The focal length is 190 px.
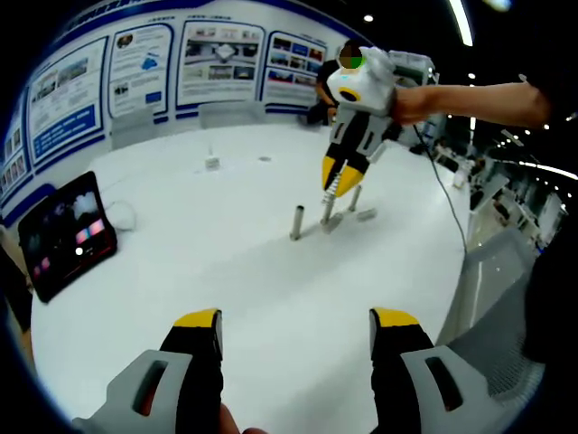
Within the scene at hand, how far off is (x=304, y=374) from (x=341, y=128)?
29.7 centimetres

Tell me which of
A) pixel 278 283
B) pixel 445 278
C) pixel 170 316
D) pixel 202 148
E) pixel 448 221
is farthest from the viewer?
pixel 202 148

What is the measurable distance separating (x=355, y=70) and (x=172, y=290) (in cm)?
33.2

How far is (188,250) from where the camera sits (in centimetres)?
24.6

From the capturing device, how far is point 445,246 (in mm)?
339

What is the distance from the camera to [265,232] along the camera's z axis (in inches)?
11.89

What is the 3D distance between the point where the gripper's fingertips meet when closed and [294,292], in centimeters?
11.1

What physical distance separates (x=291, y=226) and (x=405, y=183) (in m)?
0.54

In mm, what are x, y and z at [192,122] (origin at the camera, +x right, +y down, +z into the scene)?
(-1068, -1066, 1659)

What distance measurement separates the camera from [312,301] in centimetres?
21.5

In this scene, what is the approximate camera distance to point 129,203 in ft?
1.00

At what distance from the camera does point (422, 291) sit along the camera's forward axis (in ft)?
0.78

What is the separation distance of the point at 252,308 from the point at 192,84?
7.029 ft

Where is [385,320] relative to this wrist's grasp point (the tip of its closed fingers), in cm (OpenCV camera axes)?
(4.5, -0.7, -3.3)

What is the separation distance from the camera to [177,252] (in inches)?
9.42

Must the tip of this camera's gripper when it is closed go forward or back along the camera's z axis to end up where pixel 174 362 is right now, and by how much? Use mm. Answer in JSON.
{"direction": "back", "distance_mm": 72}

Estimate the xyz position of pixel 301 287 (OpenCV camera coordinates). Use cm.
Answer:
(1.1, 8.2, 22.9)

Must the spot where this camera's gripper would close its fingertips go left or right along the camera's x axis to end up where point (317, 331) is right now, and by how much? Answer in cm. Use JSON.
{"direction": "right", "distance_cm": 2.4}

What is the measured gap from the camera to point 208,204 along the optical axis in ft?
1.11

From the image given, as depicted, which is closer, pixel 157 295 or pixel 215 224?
pixel 157 295

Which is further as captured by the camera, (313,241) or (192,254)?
(313,241)

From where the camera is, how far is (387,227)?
0.36 metres

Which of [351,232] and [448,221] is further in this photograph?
[448,221]

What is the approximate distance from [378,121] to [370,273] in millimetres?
211

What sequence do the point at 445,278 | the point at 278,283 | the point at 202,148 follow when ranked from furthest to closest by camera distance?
the point at 202,148
the point at 445,278
the point at 278,283

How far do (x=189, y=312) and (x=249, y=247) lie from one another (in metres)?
0.13

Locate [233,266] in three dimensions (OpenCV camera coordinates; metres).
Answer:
(-0.078, 0.058, 0.240)
